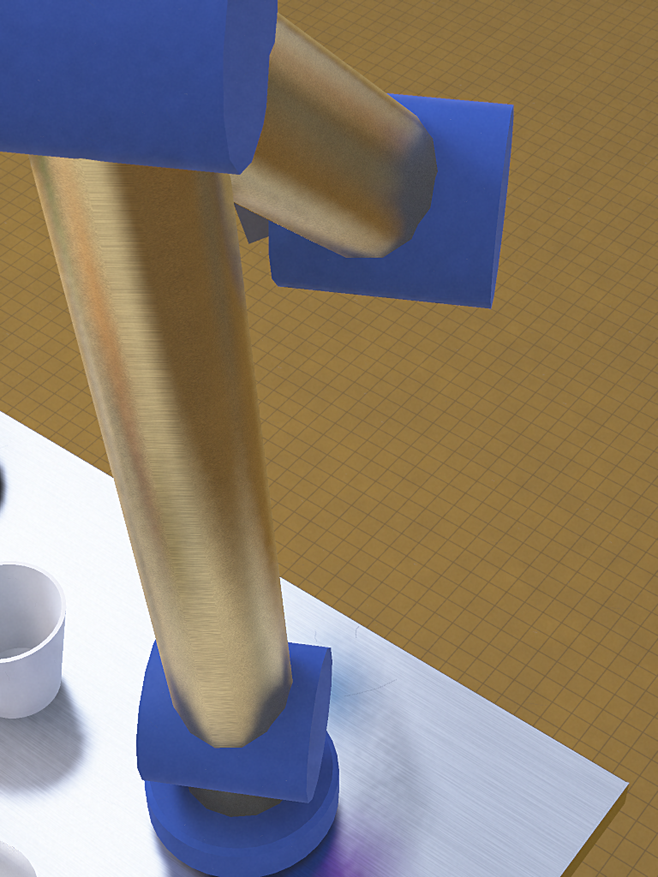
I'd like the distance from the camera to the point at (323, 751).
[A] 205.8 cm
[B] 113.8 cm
[B]

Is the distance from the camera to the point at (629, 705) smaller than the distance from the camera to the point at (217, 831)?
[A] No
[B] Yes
[A]

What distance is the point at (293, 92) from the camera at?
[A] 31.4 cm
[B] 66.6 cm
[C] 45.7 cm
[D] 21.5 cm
[B]

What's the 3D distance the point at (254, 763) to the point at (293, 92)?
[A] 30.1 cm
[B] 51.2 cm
[B]

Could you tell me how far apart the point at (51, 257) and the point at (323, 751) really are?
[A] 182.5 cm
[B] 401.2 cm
[A]

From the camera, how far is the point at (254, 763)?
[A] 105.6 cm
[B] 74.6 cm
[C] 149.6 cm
[A]

